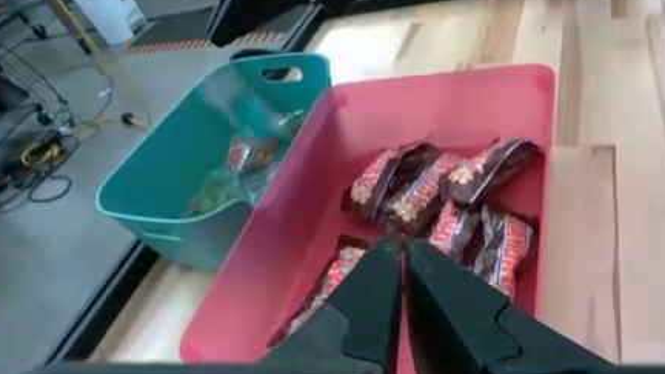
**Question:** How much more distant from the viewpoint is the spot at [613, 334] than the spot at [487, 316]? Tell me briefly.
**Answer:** 19.4 centimeters, approximately.

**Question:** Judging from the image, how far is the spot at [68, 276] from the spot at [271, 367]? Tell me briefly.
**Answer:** 226.7 centimeters or so.

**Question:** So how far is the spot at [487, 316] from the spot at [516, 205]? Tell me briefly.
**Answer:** About 29.3 centimeters, straight-line.

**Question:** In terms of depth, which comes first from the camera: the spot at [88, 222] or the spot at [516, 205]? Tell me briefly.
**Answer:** The nearer one is the spot at [516, 205].

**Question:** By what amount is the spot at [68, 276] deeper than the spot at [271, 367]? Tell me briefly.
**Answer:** The spot at [68, 276] sits 198.8 centimeters further back.

